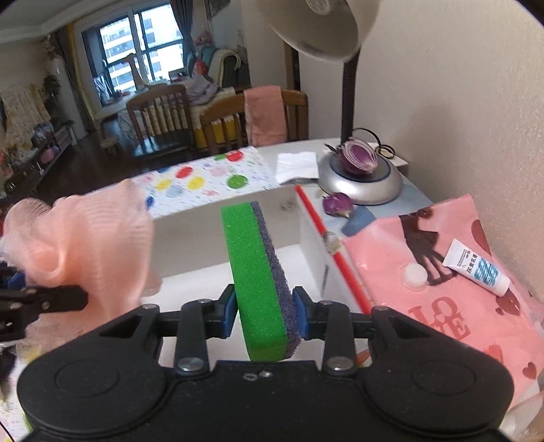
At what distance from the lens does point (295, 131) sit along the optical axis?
1069mm

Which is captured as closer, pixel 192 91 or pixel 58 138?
pixel 192 91

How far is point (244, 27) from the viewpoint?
55.98 inches

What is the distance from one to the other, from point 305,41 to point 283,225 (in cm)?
25.1

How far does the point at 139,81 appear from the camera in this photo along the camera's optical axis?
3.494 metres

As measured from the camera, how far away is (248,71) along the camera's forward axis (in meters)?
1.711

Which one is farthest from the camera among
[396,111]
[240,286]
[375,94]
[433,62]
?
[375,94]

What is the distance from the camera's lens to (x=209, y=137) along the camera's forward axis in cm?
94.2

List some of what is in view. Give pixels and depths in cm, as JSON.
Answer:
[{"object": "small tube", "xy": [476, 267], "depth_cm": 27.7}, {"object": "pink bag", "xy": [442, 289], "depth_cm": 28.4}, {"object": "desk lamp", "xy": [357, 177], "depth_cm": 43.4}]

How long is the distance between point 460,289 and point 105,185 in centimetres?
270.7

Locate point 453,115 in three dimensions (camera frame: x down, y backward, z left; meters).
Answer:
(-0.220, -0.344, -0.348)

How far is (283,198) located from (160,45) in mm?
4895

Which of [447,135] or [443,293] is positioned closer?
[443,293]

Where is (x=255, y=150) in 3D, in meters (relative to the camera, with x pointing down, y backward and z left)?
(-0.199, -0.591, 0.030)

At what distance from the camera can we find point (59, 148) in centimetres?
284.2

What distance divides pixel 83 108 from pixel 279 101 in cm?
450.7

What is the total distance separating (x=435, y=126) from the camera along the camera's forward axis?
40.2 centimetres

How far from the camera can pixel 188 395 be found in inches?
1.76
